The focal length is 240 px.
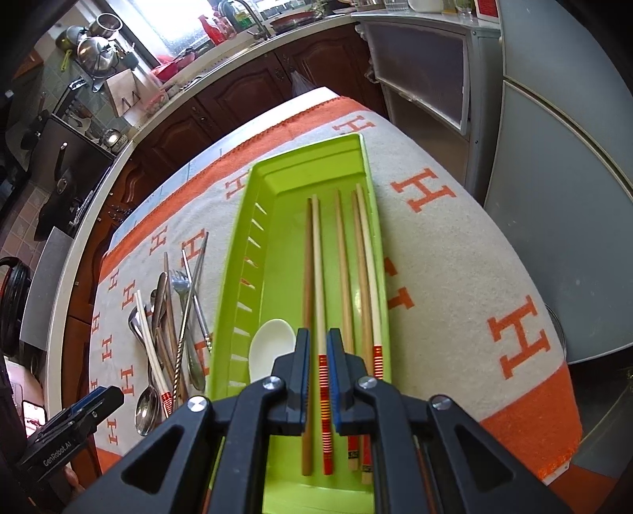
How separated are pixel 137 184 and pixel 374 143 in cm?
96.2

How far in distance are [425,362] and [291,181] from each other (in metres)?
0.214

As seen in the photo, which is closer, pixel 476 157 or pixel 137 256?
pixel 137 256

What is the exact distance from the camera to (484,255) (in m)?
0.155

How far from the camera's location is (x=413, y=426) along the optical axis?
0.207 feet

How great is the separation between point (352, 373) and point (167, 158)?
1.196 metres

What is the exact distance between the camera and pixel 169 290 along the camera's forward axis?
0.879 ft

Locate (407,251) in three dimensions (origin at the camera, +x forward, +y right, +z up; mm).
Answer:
(182, 71, 17)

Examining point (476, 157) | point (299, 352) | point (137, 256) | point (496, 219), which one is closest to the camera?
point (299, 352)

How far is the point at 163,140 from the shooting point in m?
0.793

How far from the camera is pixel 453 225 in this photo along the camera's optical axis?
17.5 centimetres

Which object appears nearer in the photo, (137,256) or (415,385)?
(415,385)

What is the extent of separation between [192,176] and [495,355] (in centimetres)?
51.4

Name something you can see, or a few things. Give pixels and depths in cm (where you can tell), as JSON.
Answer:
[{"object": "grey appliance", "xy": [554, 198]}, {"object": "white spoon", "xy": [273, 344], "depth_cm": 17.9}, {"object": "red-striped chopstick", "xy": [317, 257], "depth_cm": 20.1}, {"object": "green tray", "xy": [237, 316], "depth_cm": 17.8}]

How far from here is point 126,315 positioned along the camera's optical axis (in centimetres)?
29.8

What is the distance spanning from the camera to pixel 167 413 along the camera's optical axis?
0.182 metres

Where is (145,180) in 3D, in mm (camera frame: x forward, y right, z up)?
(789, -737, 396)

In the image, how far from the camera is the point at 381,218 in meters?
0.203
